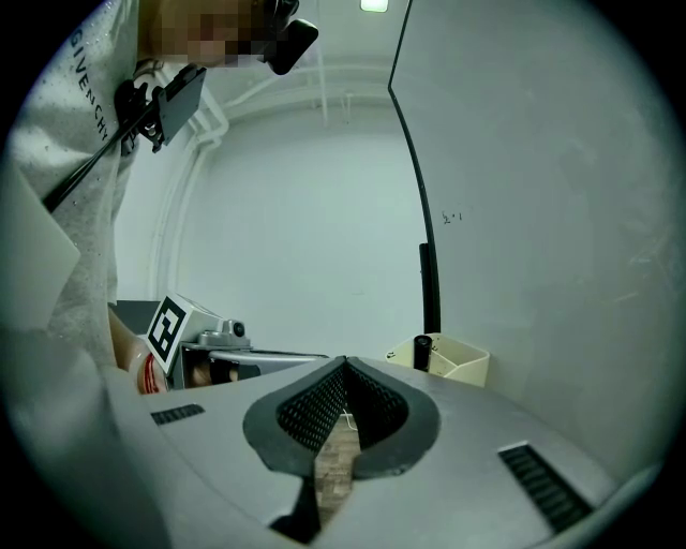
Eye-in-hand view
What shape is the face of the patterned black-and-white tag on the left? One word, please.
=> Square
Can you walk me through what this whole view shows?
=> A fisheye view looks past a gripper with dark, perforated fingers toward a plain white wall with pipes along it. A person in a light top stands on the left near a second device carrying a black-and-white patterned tag, and a large pale panel with a dark edge fills the right side. A cream-coloured holder with a dark cylindrical object sits beyond the gripper.
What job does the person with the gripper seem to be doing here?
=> Possibly handling items at a whiteboard
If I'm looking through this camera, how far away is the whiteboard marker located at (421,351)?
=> About 12.7 centimetres from the camera.
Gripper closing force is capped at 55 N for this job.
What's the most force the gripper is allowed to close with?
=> 55 N
